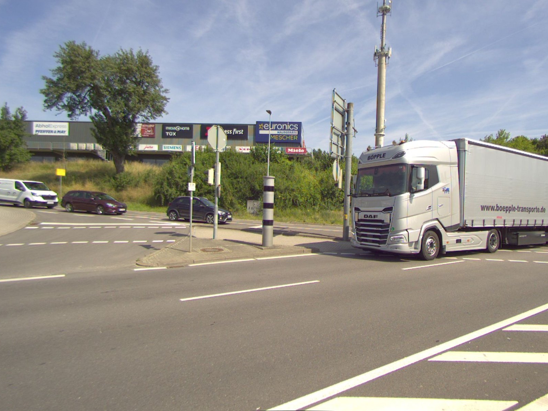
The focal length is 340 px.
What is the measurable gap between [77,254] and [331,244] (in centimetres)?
890

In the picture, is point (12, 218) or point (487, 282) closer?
point (487, 282)

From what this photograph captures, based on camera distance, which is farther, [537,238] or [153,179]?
[153,179]

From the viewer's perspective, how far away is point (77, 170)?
41.4m

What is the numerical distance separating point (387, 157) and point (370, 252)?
10.5ft

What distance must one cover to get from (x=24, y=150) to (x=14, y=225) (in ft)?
128

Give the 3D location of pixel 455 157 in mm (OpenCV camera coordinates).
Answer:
(6297, -1610, 11336)

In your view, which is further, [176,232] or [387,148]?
[176,232]

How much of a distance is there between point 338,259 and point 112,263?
6.41m

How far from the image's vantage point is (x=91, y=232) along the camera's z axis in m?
15.1

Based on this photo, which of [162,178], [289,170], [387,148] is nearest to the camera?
[387,148]

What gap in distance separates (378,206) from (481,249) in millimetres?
4961

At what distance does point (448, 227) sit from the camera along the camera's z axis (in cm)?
1112

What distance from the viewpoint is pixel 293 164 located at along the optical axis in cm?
3371

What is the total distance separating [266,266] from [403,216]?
467cm

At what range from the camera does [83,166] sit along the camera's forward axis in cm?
4550

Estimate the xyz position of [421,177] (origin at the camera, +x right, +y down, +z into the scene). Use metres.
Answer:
(5.01, -0.92, 11.16)

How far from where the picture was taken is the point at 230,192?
99.8 ft

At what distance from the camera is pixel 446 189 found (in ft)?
36.2

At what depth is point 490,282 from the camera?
689 cm

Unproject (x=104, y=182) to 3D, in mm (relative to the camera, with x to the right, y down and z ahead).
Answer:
(-17156, -2258, 35442)

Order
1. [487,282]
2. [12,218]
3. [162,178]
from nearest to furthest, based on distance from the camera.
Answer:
[487,282]
[12,218]
[162,178]

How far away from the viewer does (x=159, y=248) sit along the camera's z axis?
11201 mm
